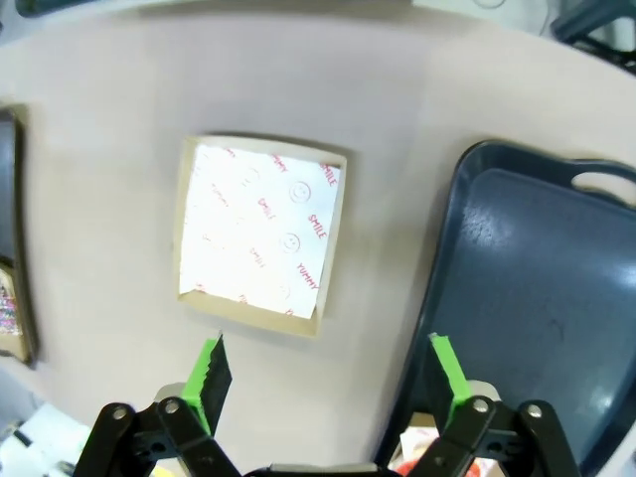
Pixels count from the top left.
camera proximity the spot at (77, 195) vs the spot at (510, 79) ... The spot at (510, 79)
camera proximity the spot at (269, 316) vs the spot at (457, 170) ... The spot at (457, 170)
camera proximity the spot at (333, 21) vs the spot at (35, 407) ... The spot at (333, 21)
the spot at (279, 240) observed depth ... 30.0 cm
